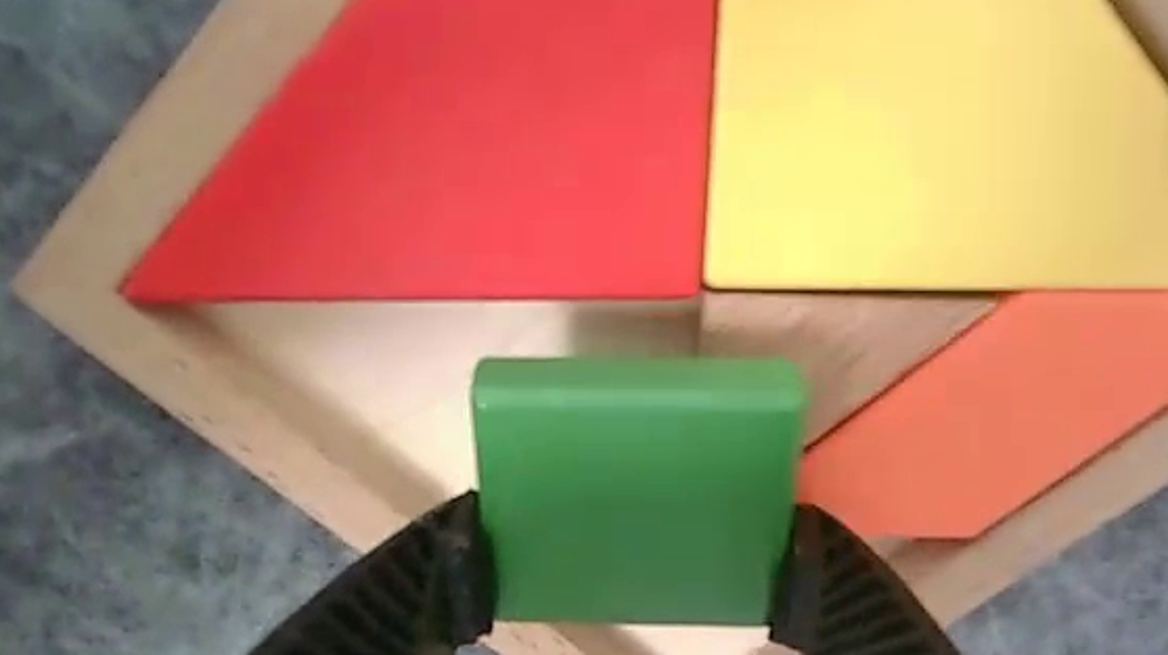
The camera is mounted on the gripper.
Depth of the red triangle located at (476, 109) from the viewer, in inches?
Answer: 3.9 inches.
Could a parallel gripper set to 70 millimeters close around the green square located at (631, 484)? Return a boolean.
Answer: True
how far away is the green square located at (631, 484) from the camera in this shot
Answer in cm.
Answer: 10.4 centimeters.
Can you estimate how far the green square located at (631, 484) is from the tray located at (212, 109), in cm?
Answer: 6.0 centimeters.
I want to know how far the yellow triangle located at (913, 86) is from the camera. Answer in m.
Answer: 0.098 meters.
